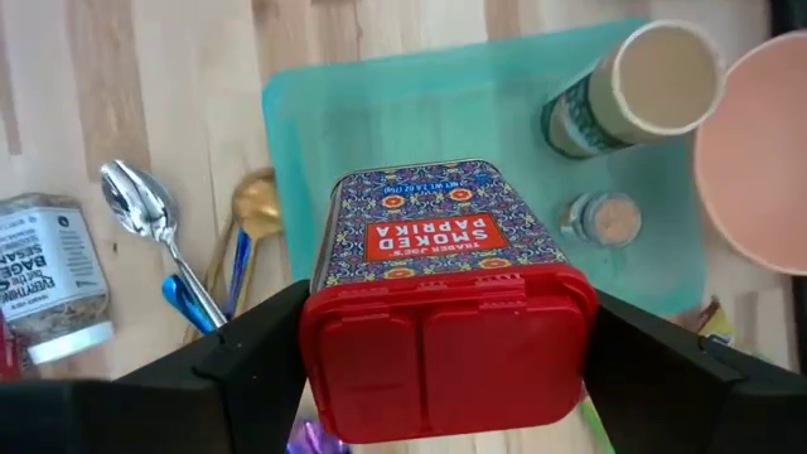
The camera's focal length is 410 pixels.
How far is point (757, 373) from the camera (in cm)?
6.1
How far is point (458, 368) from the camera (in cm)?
8.8
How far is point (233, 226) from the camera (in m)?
0.308
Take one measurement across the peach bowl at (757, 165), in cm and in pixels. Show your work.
Actual size ≈ 12.8 cm
Opposite edges: (749, 51), (749, 257)
Apparent size = 257 - 51 = 206 px
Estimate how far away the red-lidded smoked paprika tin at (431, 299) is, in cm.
8.3
